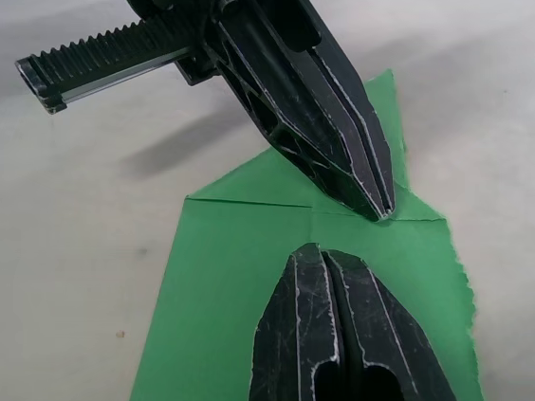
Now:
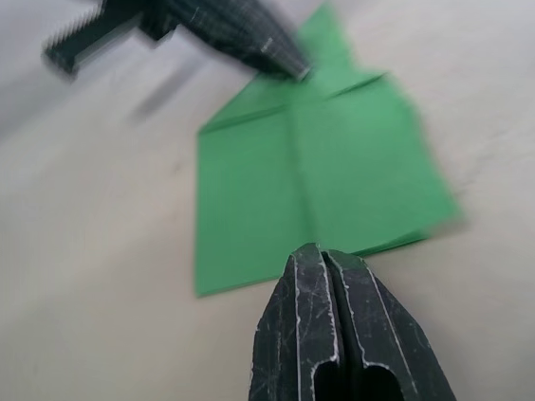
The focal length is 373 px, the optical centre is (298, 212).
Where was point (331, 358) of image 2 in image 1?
on the gripper
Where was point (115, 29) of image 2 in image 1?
moved
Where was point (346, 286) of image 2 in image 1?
on the gripper
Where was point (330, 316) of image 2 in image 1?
on the gripper
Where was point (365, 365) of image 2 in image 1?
on the gripper
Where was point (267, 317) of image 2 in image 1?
on the gripper
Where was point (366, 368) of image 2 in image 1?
on the gripper
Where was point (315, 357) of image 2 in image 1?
on the gripper
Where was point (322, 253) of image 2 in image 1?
on the gripper
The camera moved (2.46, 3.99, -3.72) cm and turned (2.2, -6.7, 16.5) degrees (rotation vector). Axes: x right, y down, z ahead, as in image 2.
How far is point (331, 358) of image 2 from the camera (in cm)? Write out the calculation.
In image 1: it moves with the camera, so can't triangulate
Depth by eye ≈ 5.8 cm
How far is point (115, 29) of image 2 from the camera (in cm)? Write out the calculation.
In image 1: it moved, so can't triangulate
Depth by eye ≈ 15.2 cm
